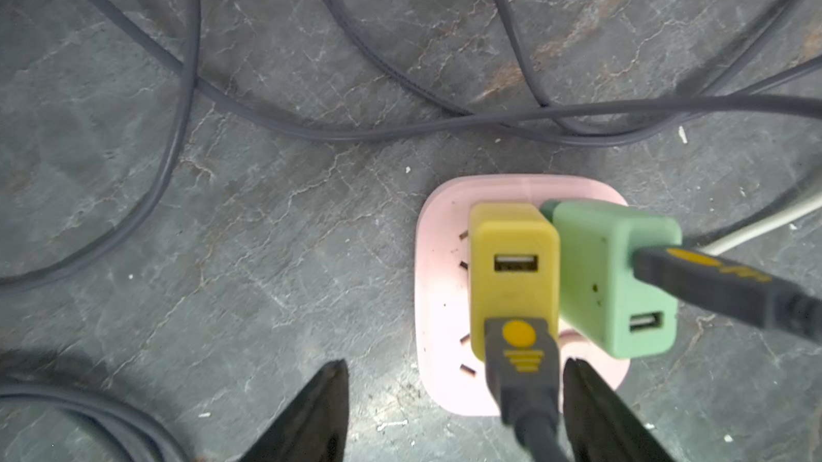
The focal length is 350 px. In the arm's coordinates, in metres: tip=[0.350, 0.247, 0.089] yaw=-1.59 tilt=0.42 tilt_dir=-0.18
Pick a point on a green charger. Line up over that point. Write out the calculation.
Green charger: pixel (617, 309)
Going straight down, the gripper lands at: (450, 304)
Error right in the picture ~ 0.048 m
Error up in the picture ~ 0.015 m
Picture right, in the arm's axes = (cos(yaw), sin(yaw)) = (cos(-1.59), sin(-1.59)) = (-0.019, -1.000)
Picture up, in the arm's axes = (-sin(yaw), cos(yaw)) = (1.000, -0.019)
Move = error right * picture right + error up * picture up = 0.048 * (-0.019, -1.000) + 0.015 * (1.000, -0.019) = (0.014, -0.048) m
Goal = tip + move = (0.350, 0.247) + (0.014, -0.048) = (0.364, 0.199) m
Length of the move = sqrt(0.014**2 + (-0.048)**2) = 0.050 m
Lined up before the move (within 0.02 m)? 0.050 >= 0.02, so no
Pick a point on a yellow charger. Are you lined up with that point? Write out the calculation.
Yellow charger: pixel (513, 236)
Going straight down, the gripper lands at: (450, 304)
Error right in the picture ~ 0.016 m
Error up in the picture ~ 0.035 m
Picture right, in the arm's axes = (cos(yaw), sin(yaw)) = (cos(-1.59), sin(-1.59)) = (-0.019, -1.000)
Picture up, in the arm's axes = (-sin(yaw), cos(yaw)) = (1.000, -0.019)
Move = error right * picture right + error up * picture up = 0.016 * (-0.019, -1.000) + 0.035 * (1.000, -0.019) = (0.035, -0.017) m
Goal = tip + move = (0.350, 0.247) + (0.035, -0.017) = (0.385, 0.230) m
Length of the move = sqrt(0.035**2 + (-0.017)**2) = 0.039 m
Lined up (within 0.02 m)? 0.039 >= 0.02, so no
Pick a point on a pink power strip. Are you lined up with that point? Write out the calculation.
Pink power strip: pixel (451, 369)
Going straight down, the gripper lands at: (450, 304)
Error right in the picture ~ 0.002 m
Error up in the picture ~ -0.027 m
Picture right, in the arm's axes = (cos(yaw), sin(yaw)) = (cos(-1.59), sin(-1.59)) = (-0.019, -1.000)
Picture up, in the arm's axes = (-sin(yaw), cos(yaw)) = (1.000, -0.019)
Move = error right * picture right + error up * picture up = 0.002 * (-0.019, -1.000) + (-0.027) * (1.000, -0.019) = (-0.027, -0.001) m
Goal = tip + move = (0.350, 0.247) + (-0.027, -0.001) = (0.323, 0.246) m
Length of the move = sqrt((-0.027)**2 + (-0.001)**2) = 0.027 m
Lined up (within 0.02 m)? 0.027 >= 0.02, so no
